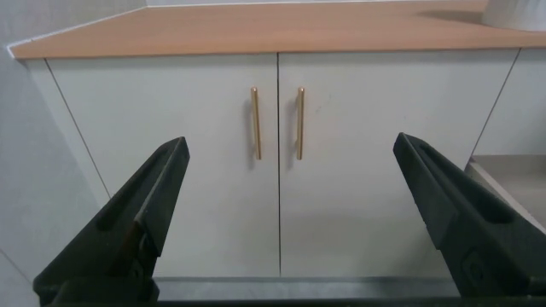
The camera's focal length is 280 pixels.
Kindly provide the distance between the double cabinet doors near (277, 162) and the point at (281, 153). ~0.028 metres
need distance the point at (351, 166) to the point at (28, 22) I get 0.696 metres.
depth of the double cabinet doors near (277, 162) That's 0.614 metres.
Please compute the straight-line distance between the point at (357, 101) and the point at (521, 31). approx 0.295 metres
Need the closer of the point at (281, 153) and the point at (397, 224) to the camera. The point at (281, 153) is nearer.
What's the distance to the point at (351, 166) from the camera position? 0.618 metres or so.
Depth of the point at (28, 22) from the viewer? Approximately 0.506 metres.
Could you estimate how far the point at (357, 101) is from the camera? That's 0.528 metres.
